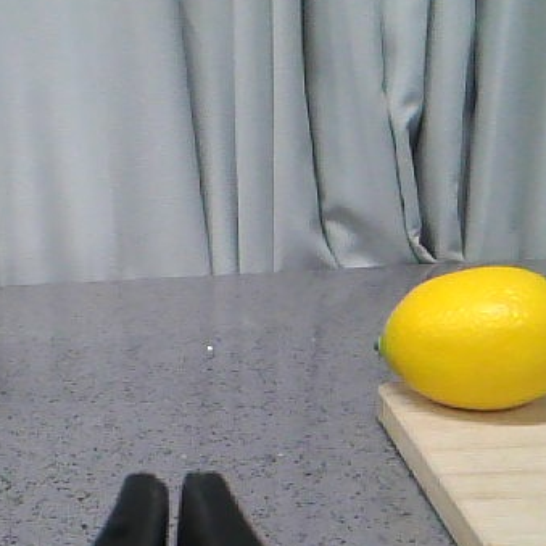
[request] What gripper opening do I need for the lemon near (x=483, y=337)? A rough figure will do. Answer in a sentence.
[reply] My estimate is 7 cm.
